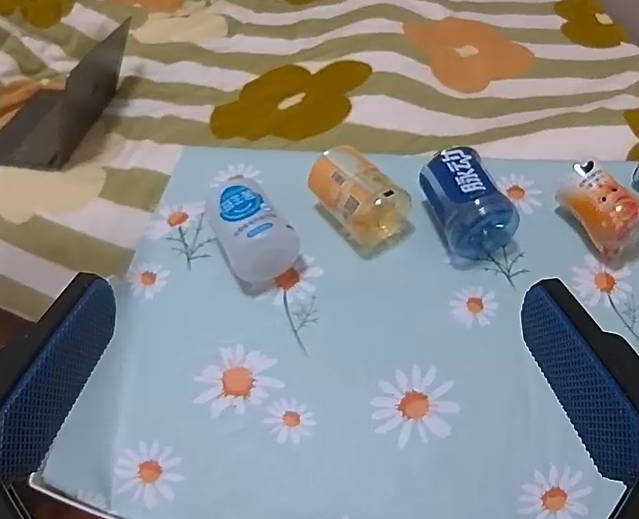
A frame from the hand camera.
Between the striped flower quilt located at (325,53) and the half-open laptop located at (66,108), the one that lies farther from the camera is the striped flower quilt.
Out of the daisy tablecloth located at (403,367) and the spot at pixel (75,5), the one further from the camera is the spot at pixel (75,5).
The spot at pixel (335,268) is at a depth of 16.8 in.
